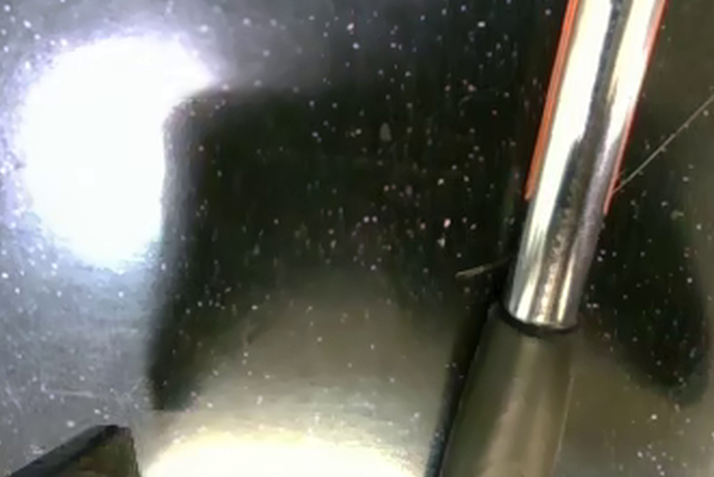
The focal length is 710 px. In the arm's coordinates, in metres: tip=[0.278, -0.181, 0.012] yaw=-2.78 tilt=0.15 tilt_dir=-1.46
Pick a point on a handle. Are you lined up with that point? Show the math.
Handle: at (514, 402)
Going straight down, the gripper lands at: (438, 435)
Error right in the picture ≈ 0.010 m
Error up in the picture ≈ 0.010 m
Picture right, in the arm's axes = (cos(yaw), sin(yaw)) = (cos(-2.78), sin(-2.78)) = (-0.935, -0.354)
Picture up, in the arm's axes = (-sin(yaw), cos(yaw)) = (0.354, -0.935)
Move = error right · picture right + error up · picture up = 0.010 · (-0.935, -0.354) + 0.010 · (0.354, -0.935) = (-0.006, -0.013) m
New position = tip + move = (0.278, -0.181) + (-0.006, -0.013) = (0.272, -0.194) m
Distance to move = √((-0.006)² + (-0.013)²) = 0.014 m
Lined up (within 0.02 m)? 0.014 < 0.02, so yes
